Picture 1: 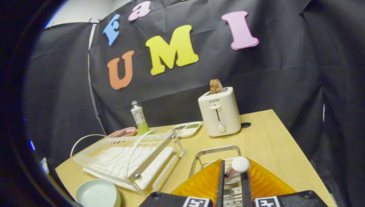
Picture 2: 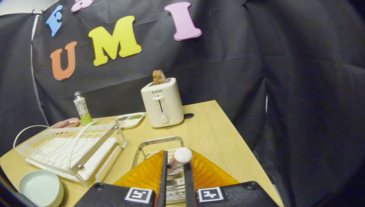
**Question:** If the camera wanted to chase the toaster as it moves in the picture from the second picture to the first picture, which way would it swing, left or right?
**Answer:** right

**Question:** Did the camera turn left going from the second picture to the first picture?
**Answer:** yes

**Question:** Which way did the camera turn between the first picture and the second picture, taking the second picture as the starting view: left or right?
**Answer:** left

